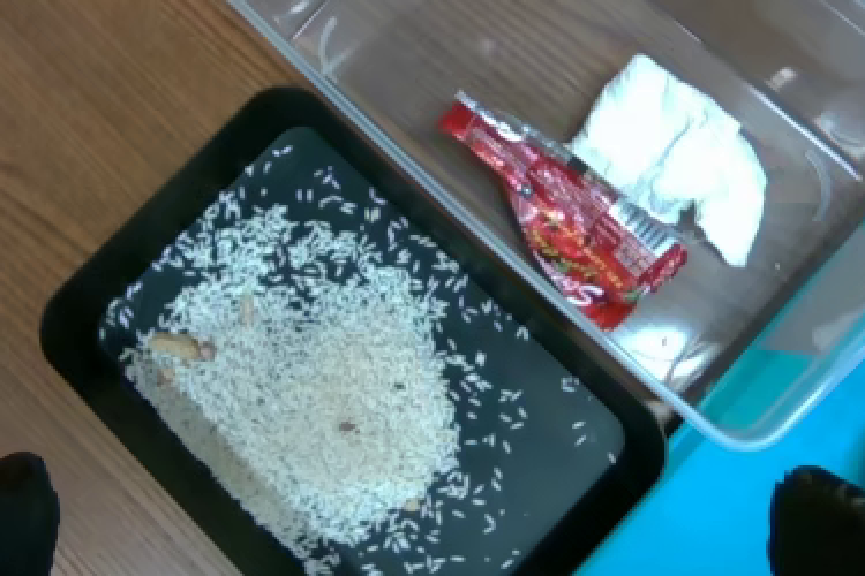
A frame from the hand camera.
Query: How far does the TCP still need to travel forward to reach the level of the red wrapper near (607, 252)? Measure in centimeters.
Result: 25.1
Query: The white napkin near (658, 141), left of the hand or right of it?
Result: right
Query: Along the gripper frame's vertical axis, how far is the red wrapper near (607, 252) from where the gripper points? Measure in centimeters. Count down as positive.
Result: 9.6
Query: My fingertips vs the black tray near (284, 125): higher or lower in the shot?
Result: lower
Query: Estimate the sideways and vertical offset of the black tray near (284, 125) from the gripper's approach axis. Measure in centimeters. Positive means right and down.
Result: (-7.5, 5.8)
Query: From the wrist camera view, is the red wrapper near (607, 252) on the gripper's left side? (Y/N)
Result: N
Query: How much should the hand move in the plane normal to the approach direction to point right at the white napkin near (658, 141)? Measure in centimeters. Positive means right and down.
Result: (11.9, 5.0)
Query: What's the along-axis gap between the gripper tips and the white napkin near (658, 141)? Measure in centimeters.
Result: 28.4
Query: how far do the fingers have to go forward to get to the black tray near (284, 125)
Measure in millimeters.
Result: 332
